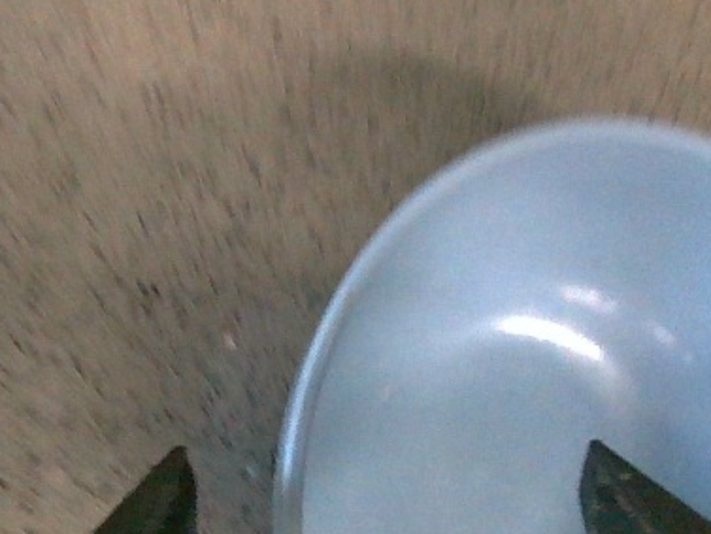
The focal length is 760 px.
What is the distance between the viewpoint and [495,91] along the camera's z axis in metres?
0.213

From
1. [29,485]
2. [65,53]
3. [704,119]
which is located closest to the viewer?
[29,485]

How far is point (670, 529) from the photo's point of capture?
3.24 inches

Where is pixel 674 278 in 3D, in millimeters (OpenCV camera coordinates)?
(75, 3, 183)

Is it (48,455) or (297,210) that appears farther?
(297,210)

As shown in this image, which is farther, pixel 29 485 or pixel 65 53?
pixel 65 53

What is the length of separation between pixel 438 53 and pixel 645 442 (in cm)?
11.7

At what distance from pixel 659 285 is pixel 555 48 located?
79mm

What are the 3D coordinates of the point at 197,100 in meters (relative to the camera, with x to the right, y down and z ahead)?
(-0.041, -0.043, 0.197)

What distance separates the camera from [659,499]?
0.089 m

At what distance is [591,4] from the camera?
0.768 feet

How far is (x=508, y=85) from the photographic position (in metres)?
0.214

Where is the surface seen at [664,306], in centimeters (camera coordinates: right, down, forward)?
(7.5, 1.0, 18.7)

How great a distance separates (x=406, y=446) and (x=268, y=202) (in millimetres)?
72

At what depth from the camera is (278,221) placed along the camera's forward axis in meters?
0.198

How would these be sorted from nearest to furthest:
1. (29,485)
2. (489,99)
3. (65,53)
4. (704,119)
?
(29,485)
(65,53)
(489,99)
(704,119)

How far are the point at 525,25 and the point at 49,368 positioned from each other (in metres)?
0.161

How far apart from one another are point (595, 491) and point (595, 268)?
0.322 feet

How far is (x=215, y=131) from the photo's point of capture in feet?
0.646

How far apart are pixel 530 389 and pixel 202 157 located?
0.103m

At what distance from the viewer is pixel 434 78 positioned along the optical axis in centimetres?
21.0

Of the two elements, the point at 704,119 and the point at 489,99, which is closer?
the point at 489,99

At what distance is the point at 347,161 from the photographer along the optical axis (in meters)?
0.200
